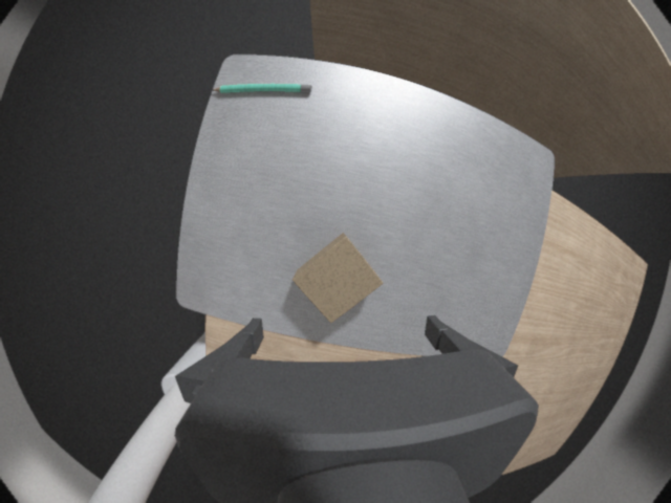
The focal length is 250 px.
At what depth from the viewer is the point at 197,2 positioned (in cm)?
70.6

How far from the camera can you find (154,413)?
0.751 ft

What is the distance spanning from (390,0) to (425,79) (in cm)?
30.3

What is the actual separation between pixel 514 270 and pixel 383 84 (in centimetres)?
31.8

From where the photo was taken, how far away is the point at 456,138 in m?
0.276

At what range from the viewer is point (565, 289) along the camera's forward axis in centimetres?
32.1

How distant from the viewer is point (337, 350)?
1.045 feet

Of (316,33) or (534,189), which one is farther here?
(316,33)

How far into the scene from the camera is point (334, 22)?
0.407 m

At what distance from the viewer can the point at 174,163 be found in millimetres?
864

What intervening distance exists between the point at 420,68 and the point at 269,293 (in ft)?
2.167

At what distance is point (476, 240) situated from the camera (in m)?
0.298

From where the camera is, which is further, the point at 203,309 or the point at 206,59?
the point at 206,59

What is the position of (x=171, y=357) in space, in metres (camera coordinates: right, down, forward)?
(-0.834, 0.541, 1.010)

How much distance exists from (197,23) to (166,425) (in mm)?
1521

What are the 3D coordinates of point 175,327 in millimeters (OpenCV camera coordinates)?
(-753, 358, 982)

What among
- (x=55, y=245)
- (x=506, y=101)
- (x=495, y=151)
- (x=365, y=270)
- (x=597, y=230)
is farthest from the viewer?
(x=55, y=245)

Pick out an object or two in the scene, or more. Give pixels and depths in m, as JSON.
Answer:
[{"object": "pen", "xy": [264, 88], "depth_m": 0.251}, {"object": "box", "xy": [337, 278], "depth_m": 0.253}]
